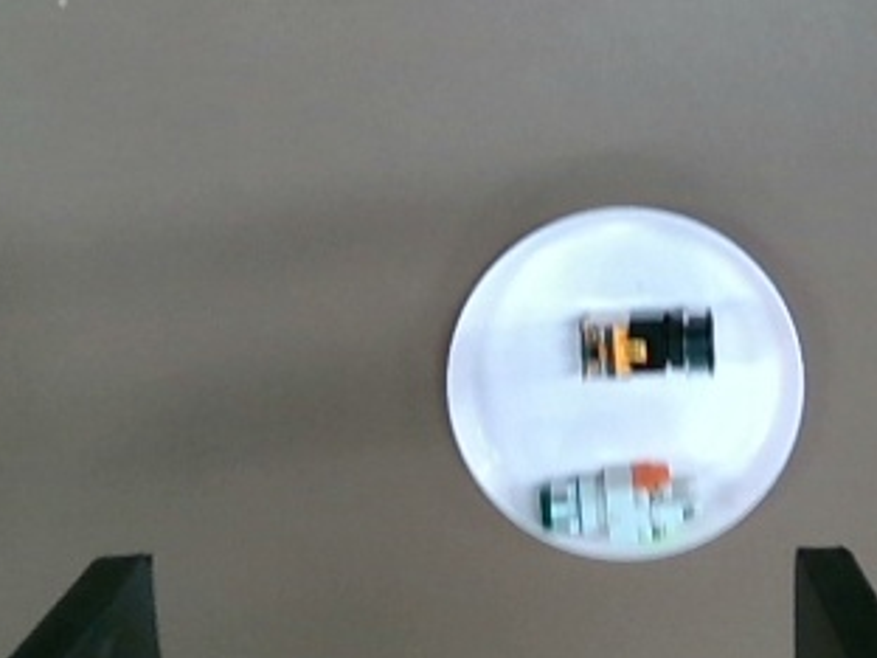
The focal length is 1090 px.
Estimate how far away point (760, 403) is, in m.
0.574
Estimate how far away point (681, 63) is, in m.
0.565
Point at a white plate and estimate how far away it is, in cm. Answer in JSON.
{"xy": [498, 344], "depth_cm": 57.5}
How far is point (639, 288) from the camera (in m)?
0.572
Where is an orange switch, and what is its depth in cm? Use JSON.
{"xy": [650, 344], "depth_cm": 54.5}
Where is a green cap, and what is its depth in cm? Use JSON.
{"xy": [625, 504], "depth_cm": 55.9}
